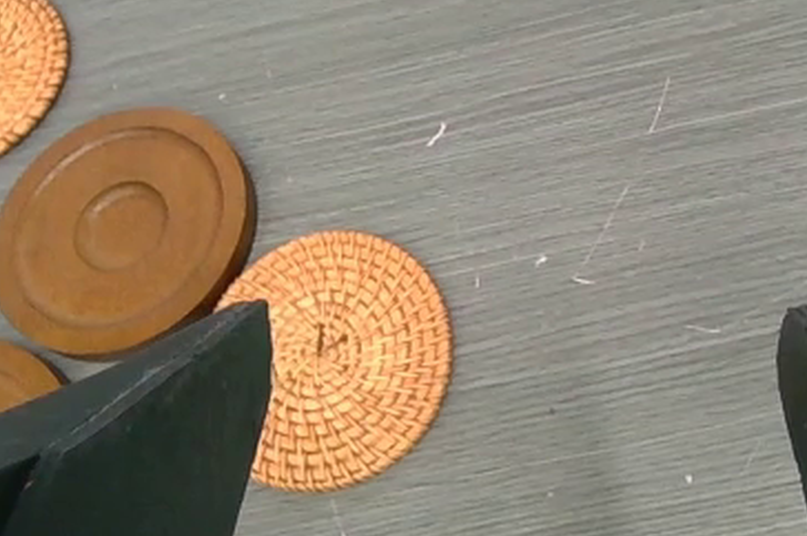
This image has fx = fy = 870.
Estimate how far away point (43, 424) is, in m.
0.09
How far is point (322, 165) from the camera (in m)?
0.36
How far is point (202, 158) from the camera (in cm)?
36.1
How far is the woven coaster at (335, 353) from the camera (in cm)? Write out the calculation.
Physical size ≈ 9.8 cm
Opposite edges: (318, 232), (367, 480)
Size in the image = sqrt((367 - 318)^2 + (480 - 232)^2) = 253 px
Distance from the camera = focal length * physical size / size in the image = 870 * 9.8 / 253 = 33.7 cm
